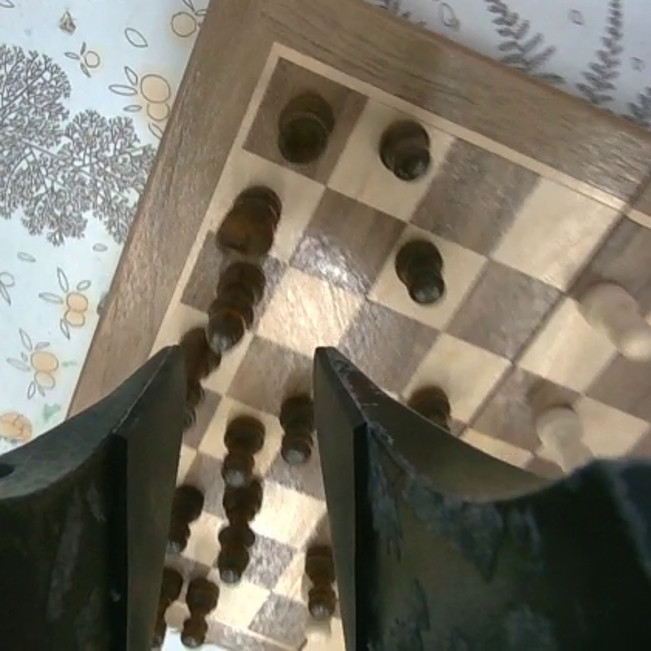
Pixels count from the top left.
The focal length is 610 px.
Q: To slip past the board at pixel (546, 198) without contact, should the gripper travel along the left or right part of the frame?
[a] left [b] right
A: a
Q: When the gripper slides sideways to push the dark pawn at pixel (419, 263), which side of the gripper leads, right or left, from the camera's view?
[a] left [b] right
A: b
